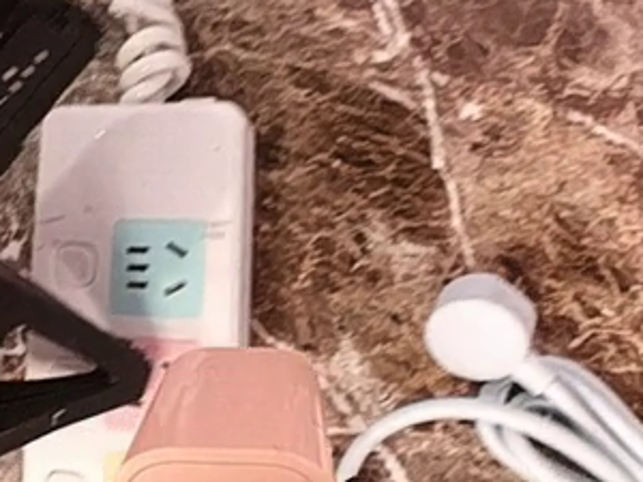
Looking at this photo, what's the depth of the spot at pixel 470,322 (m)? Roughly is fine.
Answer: roughly 0.24 meters
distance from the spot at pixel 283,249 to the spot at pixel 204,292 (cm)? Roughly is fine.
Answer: roughly 4 centimeters
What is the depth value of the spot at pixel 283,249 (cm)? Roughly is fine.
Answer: roughly 28 centimeters
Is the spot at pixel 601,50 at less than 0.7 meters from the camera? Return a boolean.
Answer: true
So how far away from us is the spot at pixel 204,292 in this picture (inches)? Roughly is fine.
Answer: roughly 10 inches
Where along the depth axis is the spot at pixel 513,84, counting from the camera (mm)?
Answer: roughly 285 millimeters
